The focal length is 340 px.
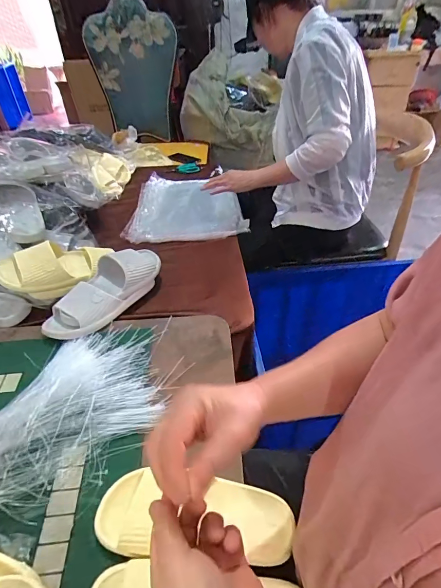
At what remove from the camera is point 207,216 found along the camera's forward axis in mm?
1082

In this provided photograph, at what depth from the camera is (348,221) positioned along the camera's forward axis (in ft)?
3.420

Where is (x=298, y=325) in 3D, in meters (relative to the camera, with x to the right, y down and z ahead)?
(0.261, 0.104, 1.123)

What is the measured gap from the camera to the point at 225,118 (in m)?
1.738

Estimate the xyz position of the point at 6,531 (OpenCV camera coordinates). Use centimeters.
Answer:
(-27.9, 31.0, 43.8)

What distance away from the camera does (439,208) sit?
7.952 feet

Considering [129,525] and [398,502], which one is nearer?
[398,502]

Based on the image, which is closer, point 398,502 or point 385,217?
point 398,502

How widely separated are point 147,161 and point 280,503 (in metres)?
1.403

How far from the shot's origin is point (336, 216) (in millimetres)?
1022

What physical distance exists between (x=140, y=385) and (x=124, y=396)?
0.032 metres

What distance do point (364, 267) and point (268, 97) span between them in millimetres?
1263

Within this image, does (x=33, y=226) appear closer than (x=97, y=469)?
No

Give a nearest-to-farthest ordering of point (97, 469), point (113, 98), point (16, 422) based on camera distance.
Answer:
1. point (97, 469)
2. point (16, 422)
3. point (113, 98)

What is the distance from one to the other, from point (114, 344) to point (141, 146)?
1.320 metres

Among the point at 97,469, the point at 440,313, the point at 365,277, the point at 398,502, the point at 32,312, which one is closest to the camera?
the point at 398,502

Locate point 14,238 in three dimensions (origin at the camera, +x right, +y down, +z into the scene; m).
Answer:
(-0.481, -0.129, 0.782)

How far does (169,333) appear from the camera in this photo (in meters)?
0.685

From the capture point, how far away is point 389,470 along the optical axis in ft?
0.785

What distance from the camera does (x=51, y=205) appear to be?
84.6cm

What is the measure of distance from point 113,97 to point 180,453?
226.4cm

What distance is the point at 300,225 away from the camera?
101.0 cm

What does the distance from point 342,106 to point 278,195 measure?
0.290 meters
